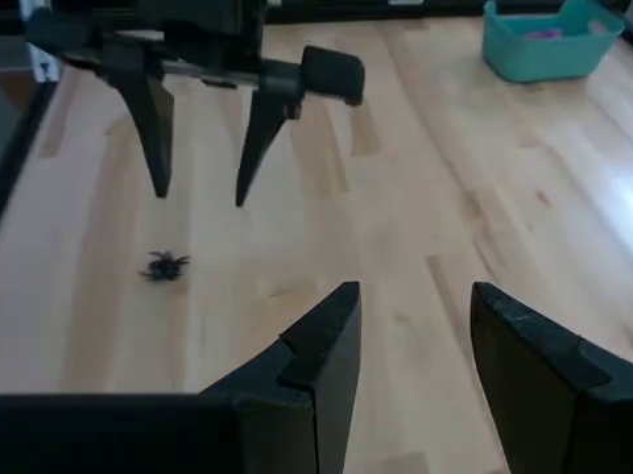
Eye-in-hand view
Operator: Compute the distance between the fingertips and the black spider seen at (166, 267). Give it in centimetres. Say it as you would aloud.
Robot: Twenty-seven centimetres.
